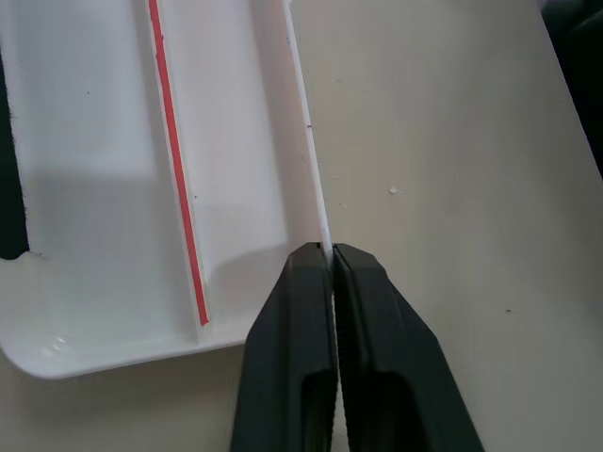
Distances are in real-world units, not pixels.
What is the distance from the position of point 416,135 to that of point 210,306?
0.094m

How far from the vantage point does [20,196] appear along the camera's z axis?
0.370 ft

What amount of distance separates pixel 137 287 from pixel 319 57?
106mm

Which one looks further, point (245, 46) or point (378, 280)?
point (245, 46)

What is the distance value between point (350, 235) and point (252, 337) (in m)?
0.067

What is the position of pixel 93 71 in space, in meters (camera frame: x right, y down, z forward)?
(-0.069, -0.052, 0.123)

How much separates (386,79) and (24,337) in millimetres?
149

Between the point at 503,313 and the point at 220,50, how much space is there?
133 mm

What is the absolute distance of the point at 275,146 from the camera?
0.427ft

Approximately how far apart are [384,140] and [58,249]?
0.115m

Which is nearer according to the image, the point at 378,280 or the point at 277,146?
the point at 378,280

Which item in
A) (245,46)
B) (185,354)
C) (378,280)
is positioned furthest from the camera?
(245,46)

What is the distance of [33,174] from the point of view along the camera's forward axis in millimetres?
115

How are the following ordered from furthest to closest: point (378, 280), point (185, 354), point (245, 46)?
point (245, 46) → point (185, 354) → point (378, 280)

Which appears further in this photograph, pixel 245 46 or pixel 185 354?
pixel 245 46

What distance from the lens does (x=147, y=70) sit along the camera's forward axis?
0.127m

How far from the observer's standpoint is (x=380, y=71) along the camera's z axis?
0.144m

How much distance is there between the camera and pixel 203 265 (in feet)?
0.392

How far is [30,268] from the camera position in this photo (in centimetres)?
11.2

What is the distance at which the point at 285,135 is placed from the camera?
131 mm

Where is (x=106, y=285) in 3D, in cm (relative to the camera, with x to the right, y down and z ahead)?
(-6.1, 1.9, 11.6)

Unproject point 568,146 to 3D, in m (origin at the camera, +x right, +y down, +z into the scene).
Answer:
(0.098, -0.030, 0.135)

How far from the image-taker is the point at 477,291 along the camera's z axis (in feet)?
0.398
